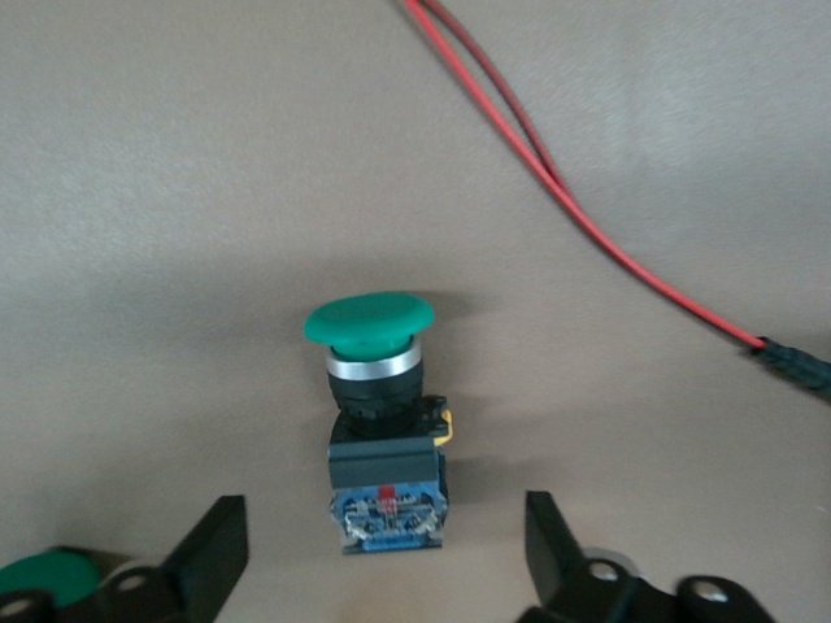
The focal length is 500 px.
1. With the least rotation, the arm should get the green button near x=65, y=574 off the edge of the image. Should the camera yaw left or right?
right
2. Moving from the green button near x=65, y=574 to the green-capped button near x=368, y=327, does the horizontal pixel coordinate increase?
yes
